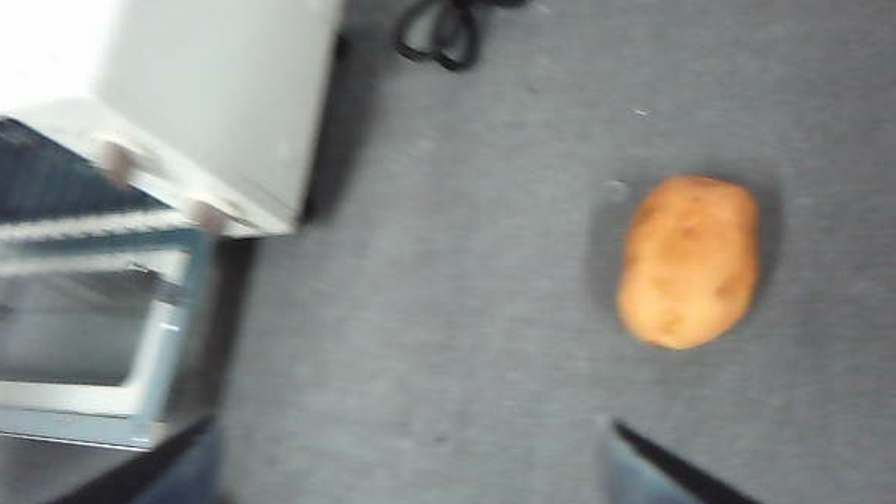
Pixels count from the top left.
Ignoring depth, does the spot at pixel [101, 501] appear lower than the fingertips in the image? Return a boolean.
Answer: True
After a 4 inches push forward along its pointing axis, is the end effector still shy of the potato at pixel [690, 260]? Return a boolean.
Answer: True
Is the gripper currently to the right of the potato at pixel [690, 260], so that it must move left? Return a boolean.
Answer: False
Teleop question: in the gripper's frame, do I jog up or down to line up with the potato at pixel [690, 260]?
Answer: Down
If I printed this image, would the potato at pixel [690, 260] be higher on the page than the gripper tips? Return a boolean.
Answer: True
